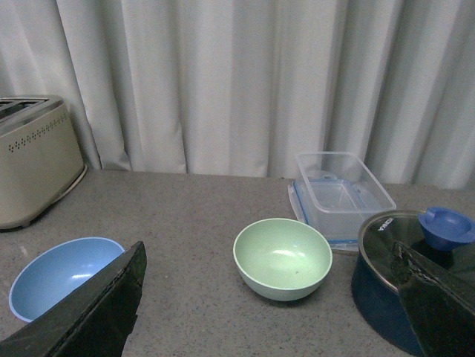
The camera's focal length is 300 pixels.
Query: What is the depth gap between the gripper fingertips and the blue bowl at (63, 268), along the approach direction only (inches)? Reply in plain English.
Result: The axial distance from the jaws to the blue bowl at (63, 268) is 8.6 inches.
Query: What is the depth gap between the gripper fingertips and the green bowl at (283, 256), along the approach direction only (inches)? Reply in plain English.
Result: The axial distance from the jaws to the green bowl at (283, 256) is 10.1 inches.
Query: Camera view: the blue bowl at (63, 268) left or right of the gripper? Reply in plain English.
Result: To reach the blue bowl at (63, 268), the hand has to go left.
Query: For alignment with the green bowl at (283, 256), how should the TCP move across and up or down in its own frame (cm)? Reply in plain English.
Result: The alignment correction needed for the green bowl at (283, 256) in the end effector's frame is 6.0 centimeters to the right and 25.3 centimeters down.
